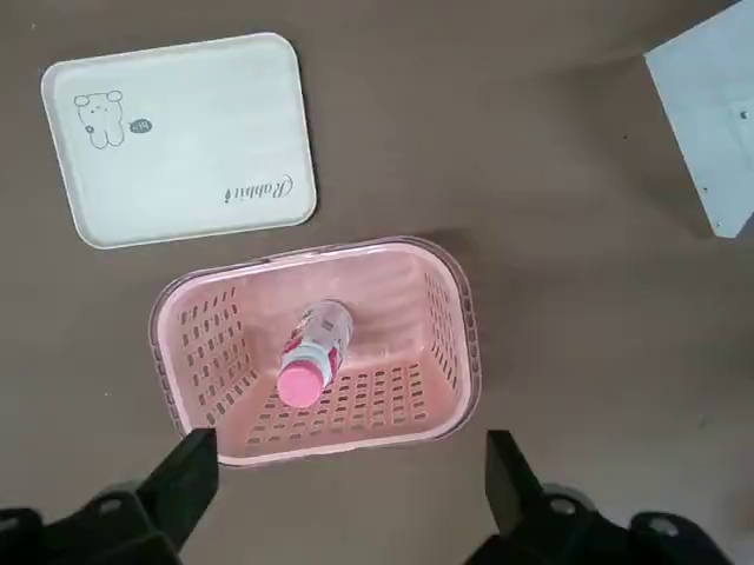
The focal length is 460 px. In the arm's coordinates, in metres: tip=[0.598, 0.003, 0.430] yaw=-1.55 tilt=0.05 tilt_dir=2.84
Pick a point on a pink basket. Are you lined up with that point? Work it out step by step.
Pink basket: pixel (404, 387)
Where the gripper would land: (384, 269)
Error right in the picture ~ 0.025 m
Error up in the picture ~ -0.129 m
Picture right, in the arm's axes = (cos(yaw), sin(yaw)) = (cos(-1.55), sin(-1.55)) = (0.021, -1.000)
Picture up, in the arm's axes = (-sin(yaw), cos(yaw)) = (1.000, 0.021)
Move = error right * picture right + error up * picture up = 0.025 * (0.021, -1.000) + (-0.129) * (1.000, 0.021) = (-0.128, -0.028) m
New position = tip + move = (0.598, 0.003) + (-0.128, -0.028) = (0.470, -0.025) m
Length of the move = sqrt((-0.128)**2 + (-0.028)**2) = 0.131 m
Lined up (within 0.02 m)? 0.131 >= 0.02, so no
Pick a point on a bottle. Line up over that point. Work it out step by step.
Bottle: pixel (315, 347)
Where the gripper would land: (384, 269)
Error right in the picture ~ -0.060 m
Error up in the picture ~ -0.051 m
Picture right, in the arm's axes = (cos(yaw), sin(yaw)) = (cos(-1.55), sin(-1.55)) = (0.021, -1.000)
Picture up, in the arm's axes = (-sin(yaw), cos(yaw)) = (1.000, 0.021)
Move = error right * picture right + error up * picture up = -0.060 * (0.021, -1.000) + (-0.051) * (1.000, 0.021) = (-0.052, 0.059) m
New position = tip + move = (0.598, 0.003) + (-0.052, 0.059) = (0.546, 0.062) m
Length of the move = sqrt((-0.052)**2 + 0.059**2) = 0.079 m
Lined up before the move (within 0.02 m)? 0.079 >= 0.02, so no
